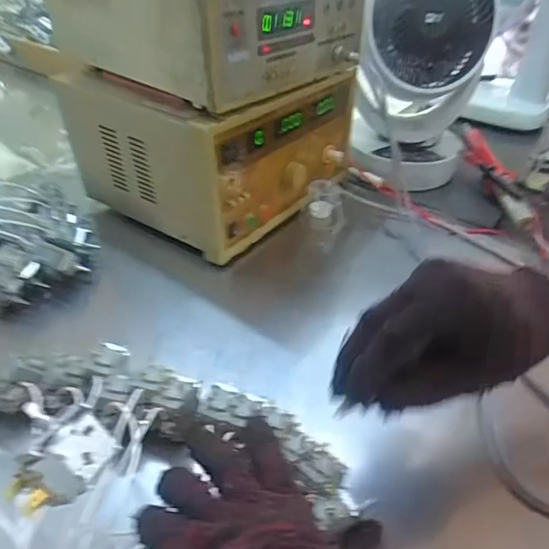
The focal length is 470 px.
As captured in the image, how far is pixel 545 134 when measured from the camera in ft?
3.19

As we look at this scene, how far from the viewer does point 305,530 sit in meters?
0.26

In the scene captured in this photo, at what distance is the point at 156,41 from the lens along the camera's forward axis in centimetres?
52.5

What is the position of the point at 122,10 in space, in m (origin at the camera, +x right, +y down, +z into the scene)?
(-0.146, -0.257, 0.511)

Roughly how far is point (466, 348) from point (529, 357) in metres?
0.04

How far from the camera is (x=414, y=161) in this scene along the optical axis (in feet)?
2.47

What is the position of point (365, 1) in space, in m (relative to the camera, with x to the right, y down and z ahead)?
(0.122, -0.350, 0.634)

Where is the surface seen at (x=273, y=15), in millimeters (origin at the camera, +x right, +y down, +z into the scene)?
(3, -266, 517)

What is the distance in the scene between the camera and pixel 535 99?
3.287 ft

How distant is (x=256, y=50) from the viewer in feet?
1.67

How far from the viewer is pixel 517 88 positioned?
39.05 inches

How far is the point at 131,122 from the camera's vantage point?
1.835ft

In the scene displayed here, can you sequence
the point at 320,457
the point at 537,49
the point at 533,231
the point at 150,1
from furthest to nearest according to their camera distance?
1. the point at 537,49
2. the point at 533,231
3. the point at 150,1
4. the point at 320,457

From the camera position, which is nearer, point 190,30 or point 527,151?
point 190,30

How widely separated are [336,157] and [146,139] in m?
0.29

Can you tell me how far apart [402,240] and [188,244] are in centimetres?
29.6

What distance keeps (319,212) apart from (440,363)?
1.416 ft

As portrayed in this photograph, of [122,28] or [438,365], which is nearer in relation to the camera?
[438,365]

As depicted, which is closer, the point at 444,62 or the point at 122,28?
the point at 122,28

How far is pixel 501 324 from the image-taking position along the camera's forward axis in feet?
0.93

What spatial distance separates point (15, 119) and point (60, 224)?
2.601ft

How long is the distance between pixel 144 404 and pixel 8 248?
264mm

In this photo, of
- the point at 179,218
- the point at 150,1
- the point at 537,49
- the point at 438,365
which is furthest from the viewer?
the point at 537,49
